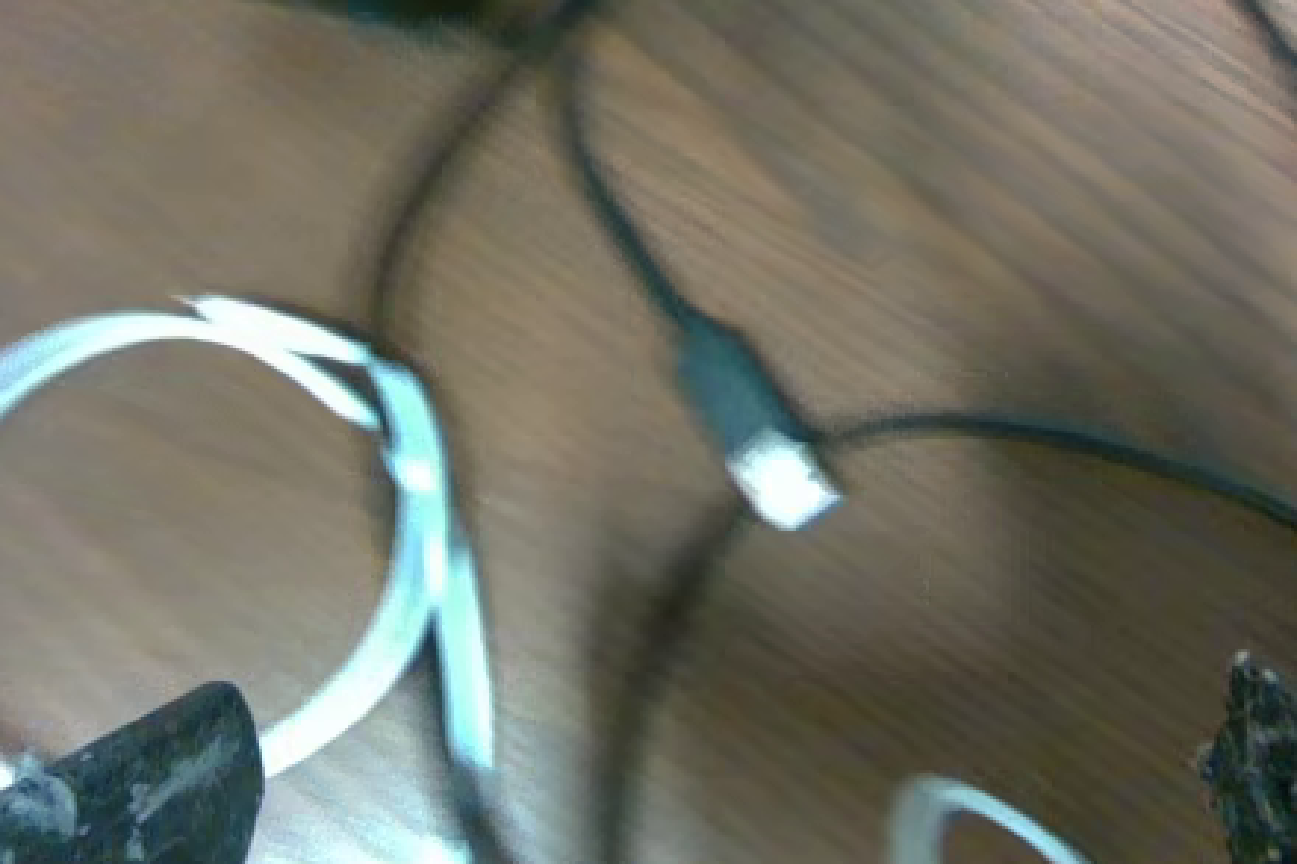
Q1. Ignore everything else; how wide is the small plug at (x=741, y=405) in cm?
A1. 1.7cm

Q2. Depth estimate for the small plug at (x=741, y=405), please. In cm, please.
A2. 18.1cm

